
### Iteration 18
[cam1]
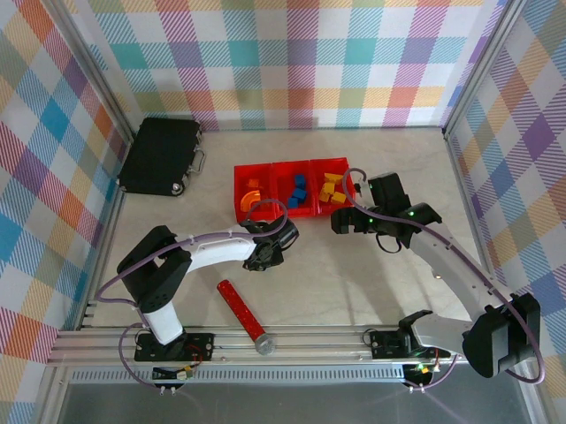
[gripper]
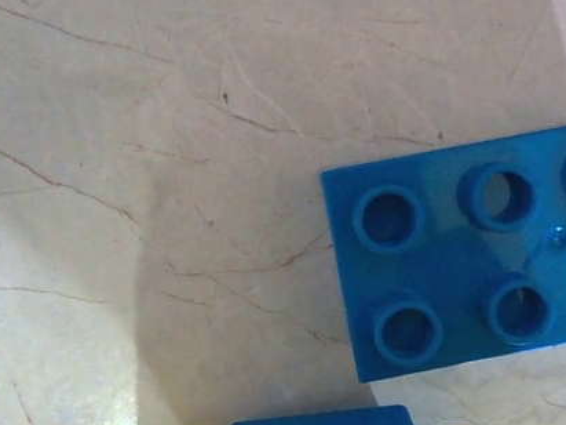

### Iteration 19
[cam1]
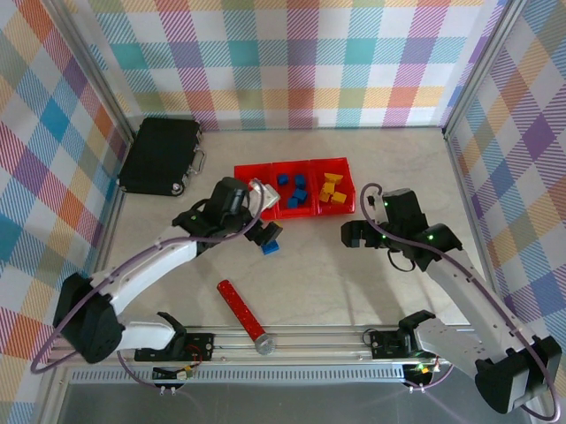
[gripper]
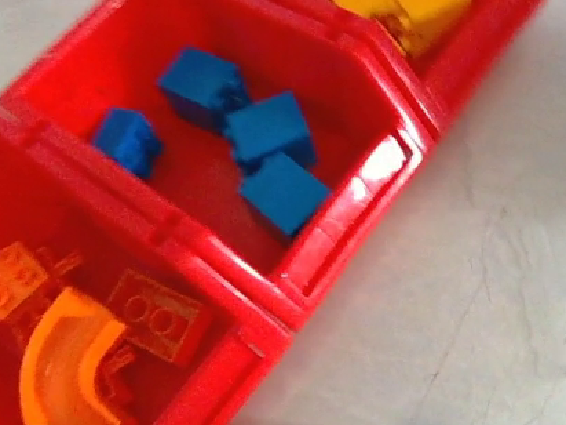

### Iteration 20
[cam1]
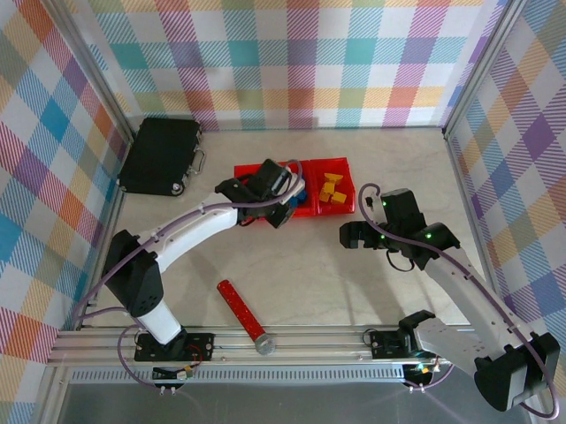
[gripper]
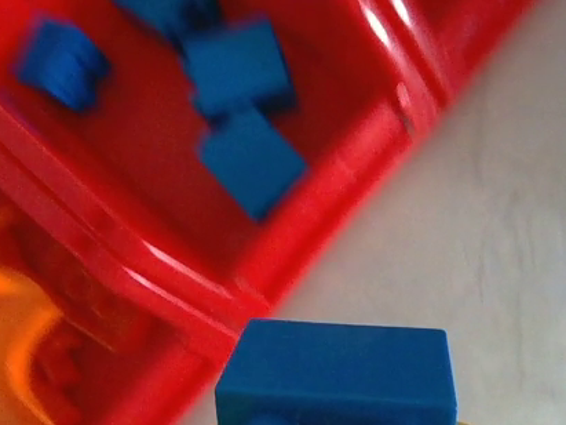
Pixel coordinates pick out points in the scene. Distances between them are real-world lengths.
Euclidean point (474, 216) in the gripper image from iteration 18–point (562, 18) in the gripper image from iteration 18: 4 cm.
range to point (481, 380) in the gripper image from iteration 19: 25 cm.
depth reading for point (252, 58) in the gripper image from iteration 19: 31 cm.
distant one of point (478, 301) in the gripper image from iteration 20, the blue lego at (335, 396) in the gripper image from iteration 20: Point (478, 301) in the gripper image from iteration 20.
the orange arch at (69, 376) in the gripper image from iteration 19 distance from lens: 25 cm.
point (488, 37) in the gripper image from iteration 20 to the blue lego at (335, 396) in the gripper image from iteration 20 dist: 19 cm.
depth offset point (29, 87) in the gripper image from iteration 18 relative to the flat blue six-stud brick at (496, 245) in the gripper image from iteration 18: 2 cm.
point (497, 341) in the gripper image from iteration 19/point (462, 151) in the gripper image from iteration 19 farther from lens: Point (462, 151) in the gripper image from iteration 19.
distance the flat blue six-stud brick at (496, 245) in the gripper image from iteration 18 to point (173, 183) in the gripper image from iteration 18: 5 cm.
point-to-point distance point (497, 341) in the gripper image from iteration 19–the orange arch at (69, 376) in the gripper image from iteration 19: 20 cm.
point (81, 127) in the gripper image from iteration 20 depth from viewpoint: 27 cm.
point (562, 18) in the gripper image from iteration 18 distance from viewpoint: 9 cm.
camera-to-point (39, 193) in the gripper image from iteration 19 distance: 31 cm.
